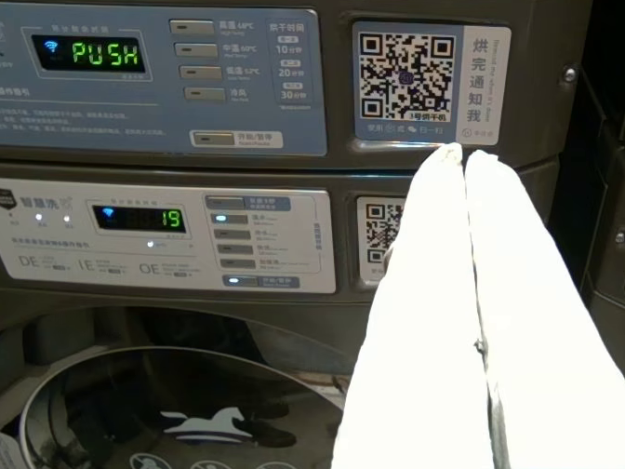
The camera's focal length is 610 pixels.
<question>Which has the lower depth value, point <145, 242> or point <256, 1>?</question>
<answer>Point <256, 1></answer>
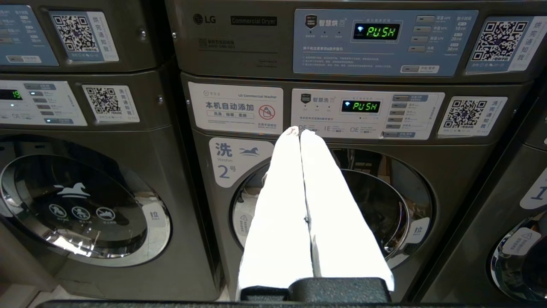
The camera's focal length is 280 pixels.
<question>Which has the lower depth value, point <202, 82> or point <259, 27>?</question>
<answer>Point <259, 27></answer>
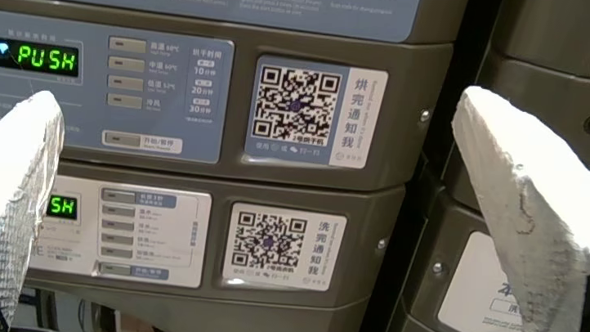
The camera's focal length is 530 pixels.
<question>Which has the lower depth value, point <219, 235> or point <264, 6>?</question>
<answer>Point <264, 6></answer>
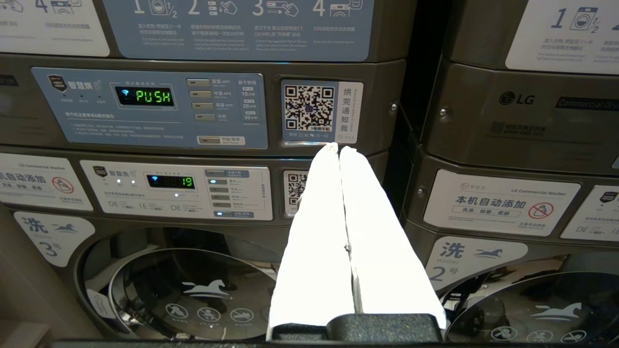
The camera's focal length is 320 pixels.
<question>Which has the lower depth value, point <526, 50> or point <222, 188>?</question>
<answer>Point <526, 50></answer>
